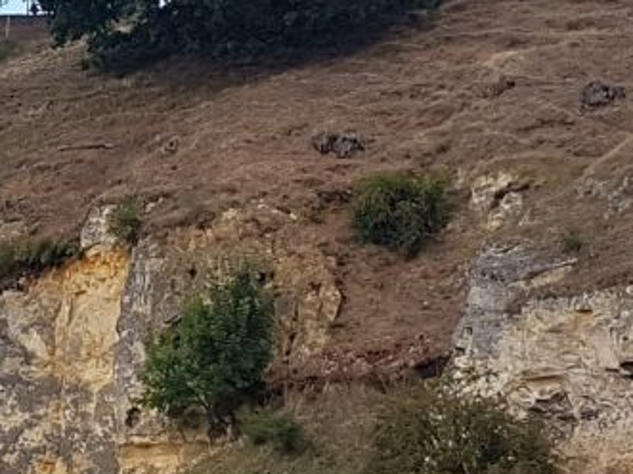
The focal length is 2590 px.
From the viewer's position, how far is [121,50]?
43.3 m

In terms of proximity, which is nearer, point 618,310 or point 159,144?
point 618,310

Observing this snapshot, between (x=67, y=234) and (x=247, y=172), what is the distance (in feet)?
8.24

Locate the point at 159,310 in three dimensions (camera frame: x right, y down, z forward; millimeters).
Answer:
(-1932, 903, 31667)

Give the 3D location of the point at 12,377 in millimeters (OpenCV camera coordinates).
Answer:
(-3791, 1749, 32018)

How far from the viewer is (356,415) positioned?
29130 mm

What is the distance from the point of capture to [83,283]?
107 feet

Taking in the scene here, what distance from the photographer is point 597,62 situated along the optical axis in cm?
3681

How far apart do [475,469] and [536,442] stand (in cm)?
77

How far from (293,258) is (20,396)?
3.80 metres

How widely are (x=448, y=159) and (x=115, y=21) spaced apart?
13256 mm

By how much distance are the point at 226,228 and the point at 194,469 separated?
3835mm

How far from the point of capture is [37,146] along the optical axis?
38829 millimetres

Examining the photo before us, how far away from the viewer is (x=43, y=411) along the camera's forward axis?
31680mm

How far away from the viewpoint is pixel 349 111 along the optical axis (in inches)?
1436

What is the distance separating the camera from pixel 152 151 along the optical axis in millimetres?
36382

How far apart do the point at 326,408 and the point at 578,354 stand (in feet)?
12.3

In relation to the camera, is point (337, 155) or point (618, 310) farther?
point (337, 155)

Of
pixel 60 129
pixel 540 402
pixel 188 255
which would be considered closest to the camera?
pixel 540 402

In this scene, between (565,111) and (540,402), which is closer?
(540,402)

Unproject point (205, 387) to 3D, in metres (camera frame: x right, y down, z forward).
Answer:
(-1.31, 1.76, 30.26)

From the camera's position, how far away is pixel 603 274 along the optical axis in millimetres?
27535

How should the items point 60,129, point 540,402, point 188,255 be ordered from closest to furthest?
point 540,402 < point 188,255 < point 60,129
